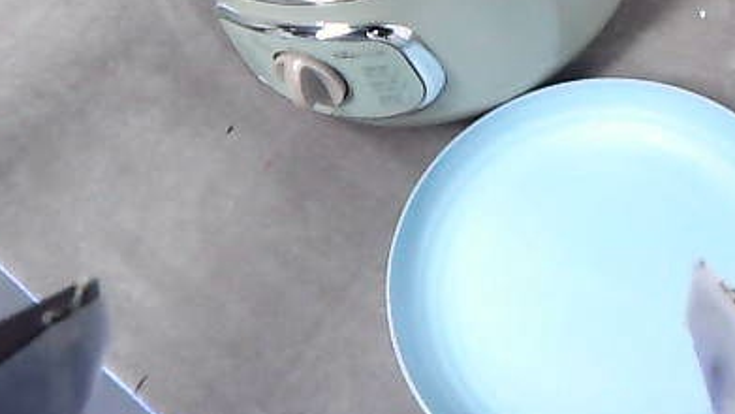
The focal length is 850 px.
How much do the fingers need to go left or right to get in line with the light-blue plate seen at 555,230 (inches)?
Maybe 3 inches right.
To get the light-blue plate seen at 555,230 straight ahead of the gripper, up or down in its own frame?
It's down.
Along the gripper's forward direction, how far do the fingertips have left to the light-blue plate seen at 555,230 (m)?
The light-blue plate seen at 555,230: 0.26 metres.
